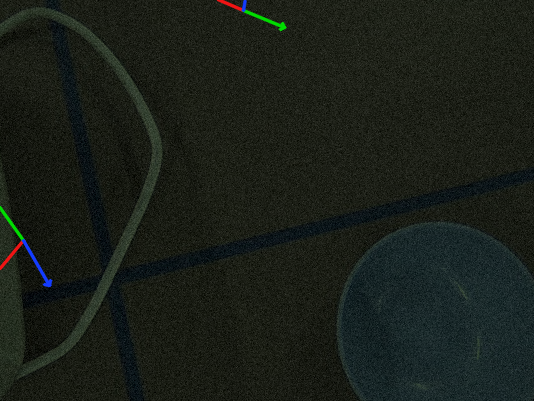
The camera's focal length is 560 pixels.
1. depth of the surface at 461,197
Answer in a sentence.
The distance between the lens and the surface at 461,197 is 43 centimeters.
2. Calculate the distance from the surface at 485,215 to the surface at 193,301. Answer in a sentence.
Measured in 3D, the distance from the surface at 485,215 to the surface at 193,301 is 23 centimeters.
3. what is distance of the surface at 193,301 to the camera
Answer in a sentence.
From where the picture was taken, the surface at 193,301 is about 39 centimeters away.
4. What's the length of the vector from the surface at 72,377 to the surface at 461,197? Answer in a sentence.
The actual distance between the surface at 72,377 and the surface at 461,197 is close to 31 centimeters.
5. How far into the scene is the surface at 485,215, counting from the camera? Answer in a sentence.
The surface at 485,215 sits 43 centimeters from the camera.
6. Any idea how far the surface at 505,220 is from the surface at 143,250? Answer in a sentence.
The direct distance between the surface at 505,220 and the surface at 143,250 works out to 27 centimeters.
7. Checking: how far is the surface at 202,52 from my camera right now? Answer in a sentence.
The surface at 202,52 lies at roughly 43 centimeters from the camera.
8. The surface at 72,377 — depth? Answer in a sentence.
The surface at 72,377 is at a depth of 38 centimeters.
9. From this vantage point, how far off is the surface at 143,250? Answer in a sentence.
The distance from the camera to the surface at 143,250 comes out to 40 centimeters.
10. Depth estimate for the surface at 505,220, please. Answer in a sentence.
From the lens, the surface at 505,220 is about 43 centimeters away.
